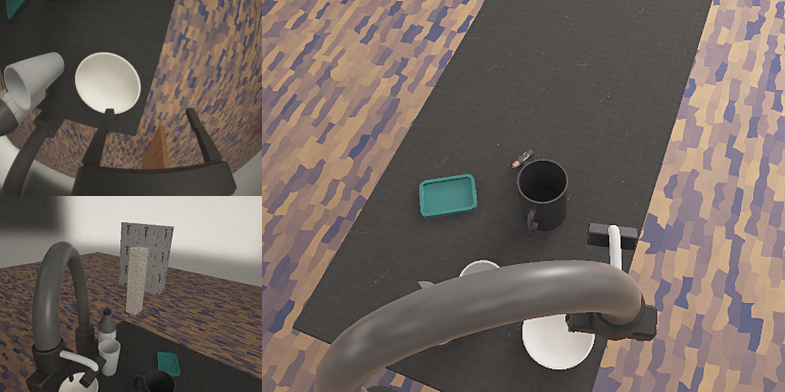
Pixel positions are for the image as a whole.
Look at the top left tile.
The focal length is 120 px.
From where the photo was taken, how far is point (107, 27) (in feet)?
0.552

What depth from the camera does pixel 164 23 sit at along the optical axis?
15.6 centimetres

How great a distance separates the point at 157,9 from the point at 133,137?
1472 millimetres

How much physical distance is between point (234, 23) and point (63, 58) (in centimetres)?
127.1

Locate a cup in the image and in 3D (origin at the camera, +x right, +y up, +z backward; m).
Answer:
(32,77), at (-0.138, 0.025, -0.125)

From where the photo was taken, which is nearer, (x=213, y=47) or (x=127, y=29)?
(x=127, y=29)

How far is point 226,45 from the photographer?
29.61 inches

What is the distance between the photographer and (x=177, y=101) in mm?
1114

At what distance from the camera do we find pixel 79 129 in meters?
1.504

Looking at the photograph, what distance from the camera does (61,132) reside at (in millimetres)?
1631

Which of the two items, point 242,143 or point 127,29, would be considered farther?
point 242,143

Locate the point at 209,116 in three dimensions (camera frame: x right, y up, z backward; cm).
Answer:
(93.1, -23.4, -119.1)

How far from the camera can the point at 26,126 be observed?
1.808 meters

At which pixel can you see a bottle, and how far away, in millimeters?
(12, 116), 140 millimeters

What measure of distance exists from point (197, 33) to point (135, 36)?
88.2 cm

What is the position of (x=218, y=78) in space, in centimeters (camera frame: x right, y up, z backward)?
(84.8, 18.2, -93.1)

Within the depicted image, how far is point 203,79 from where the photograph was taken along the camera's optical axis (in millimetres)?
962

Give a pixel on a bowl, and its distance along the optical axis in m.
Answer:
[107,82], 0.219 m

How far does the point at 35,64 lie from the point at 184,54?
98.5cm

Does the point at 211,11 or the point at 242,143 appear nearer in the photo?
the point at 211,11
